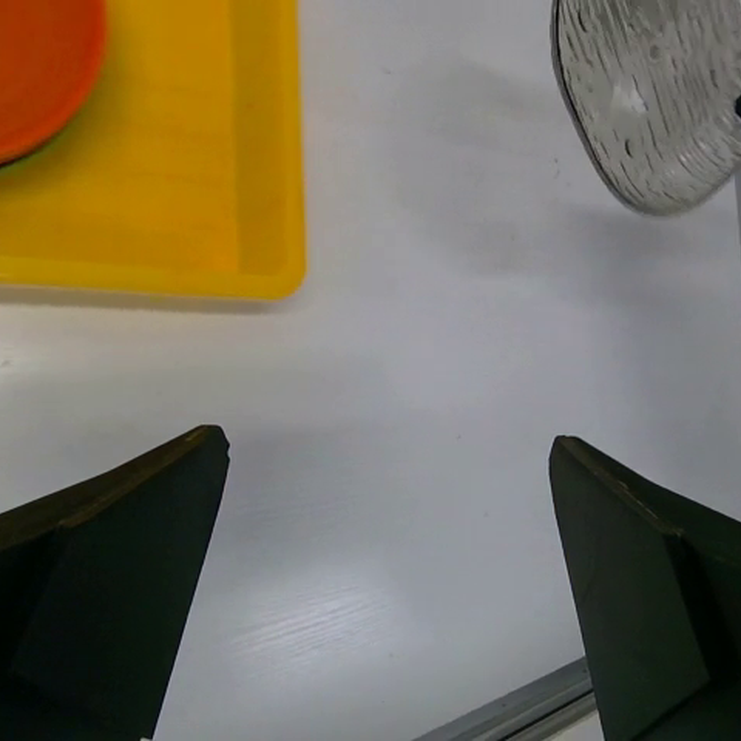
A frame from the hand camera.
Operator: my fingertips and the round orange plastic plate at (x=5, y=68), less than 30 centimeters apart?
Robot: Yep.
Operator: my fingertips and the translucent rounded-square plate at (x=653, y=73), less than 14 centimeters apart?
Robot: Nope.
